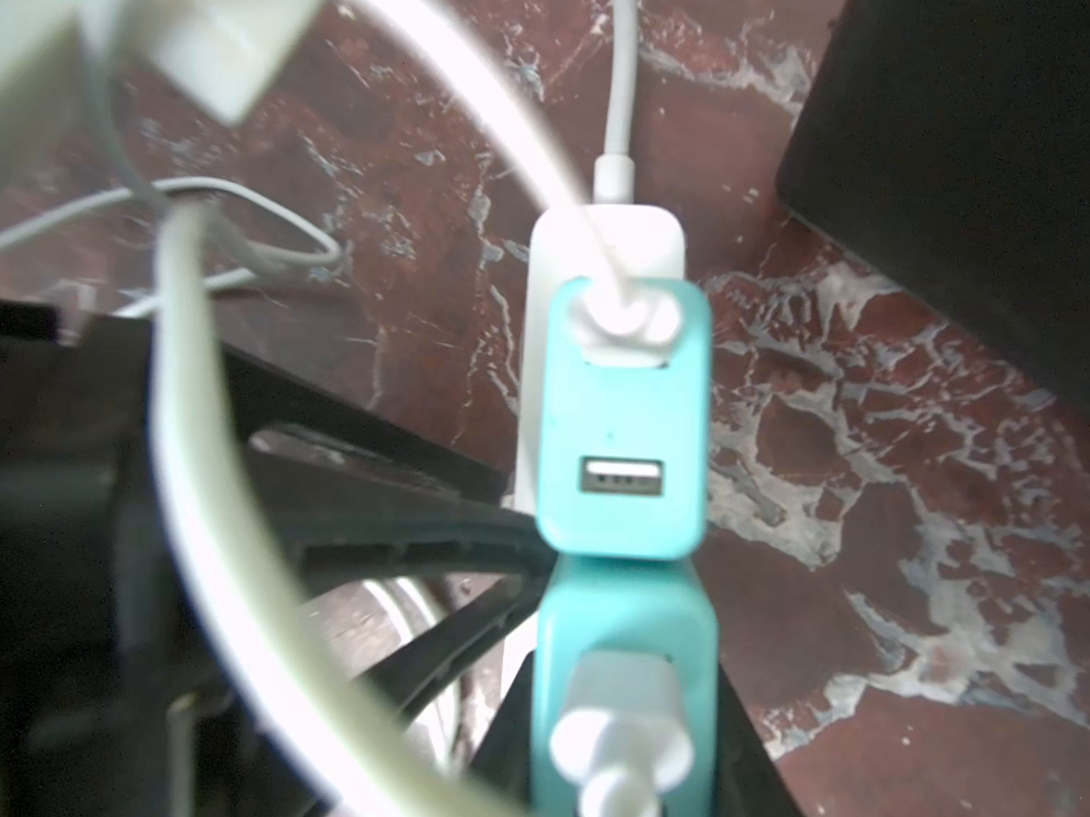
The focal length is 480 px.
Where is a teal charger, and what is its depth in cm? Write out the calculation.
Location: (624, 418)
Edge pixels: (542, 415), (708, 421)
Span in the image = sqrt((708 - 542)^2 + (421 - 415)^2) = 166 px
True span ≈ 2.4 cm
Distance = focal length * true span / span in the image = 480 * 2.4 / 166 = 6.9 cm
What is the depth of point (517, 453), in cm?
13.6
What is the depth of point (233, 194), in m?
0.159
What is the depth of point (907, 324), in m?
0.141
